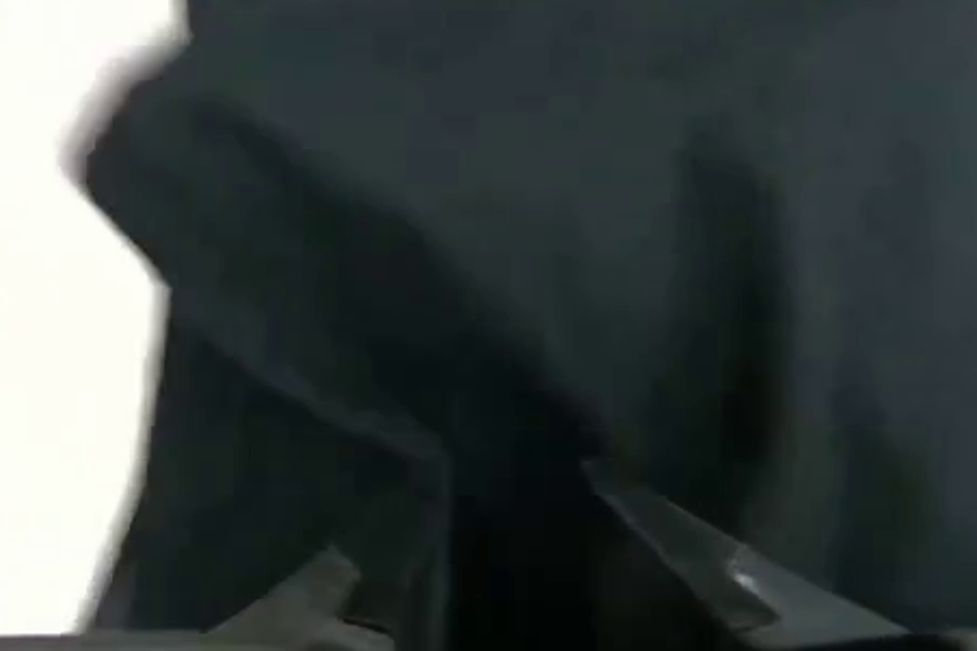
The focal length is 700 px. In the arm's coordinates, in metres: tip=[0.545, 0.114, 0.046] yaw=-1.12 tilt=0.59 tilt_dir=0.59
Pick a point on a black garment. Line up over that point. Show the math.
Black garment: pixel (617, 258)
Where the gripper would land: (512, 498)
Offset right in the picture: about 0.020 m
Offset up in the picture: about 0.041 m
Picture right, in the arm's axes = (cos(yaw), sin(yaw)) = (cos(-1.12), sin(-1.12)) = (0.436, -0.900)
Picture up, in the arm's axes = (-sin(yaw), cos(yaw)) = (0.900, 0.436)
Move = offset right * picture right + offset up * picture up = 0.020 * (0.436, -0.900) + 0.041 * (0.900, 0.436) = (0.046, 0.000) m
New position = tip + move = (0.545, 0.114) + (0.046, 0.000) = (0.591, 0.114) m
Distance to move = sqrt(0.046^2 + 0.000^2) = 0.046 m
Lined up before moving (within 0.02 m)? 0.046 >= 0.02, so no
